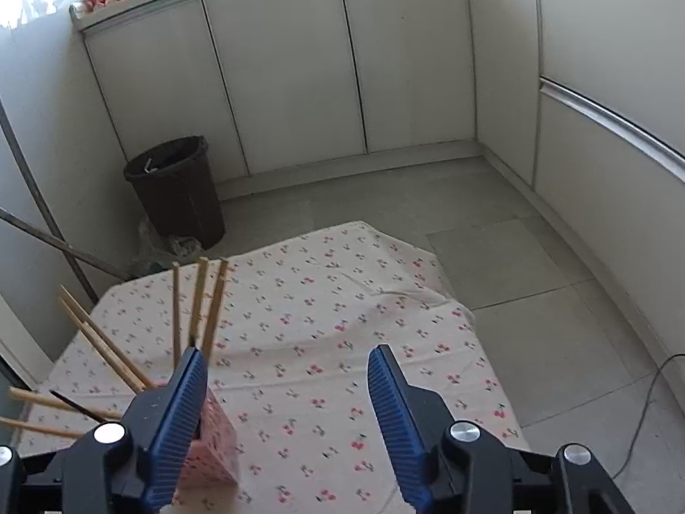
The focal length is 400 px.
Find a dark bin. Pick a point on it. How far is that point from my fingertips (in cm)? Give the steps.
Where the fingertips would meet: pixel (291, 369), depth ≈ 12.9 cm
Dark bin: pixel (172, 178), depth ≈ 99.3 cm
Forward = object depth - fingertip depth = 99.3 - 12.9 = 86.4 cm
Right of the fingertips ≈ -30.6 cm
Down from the fingertips ≈ -24.9 cm
Total distance = √(forward² + right² + down²) = √(86.4² + (-30.6)² + (-24.9)²) = 95.0 cm
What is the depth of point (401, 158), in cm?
128.9
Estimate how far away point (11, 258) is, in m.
0.646
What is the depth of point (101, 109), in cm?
108.4
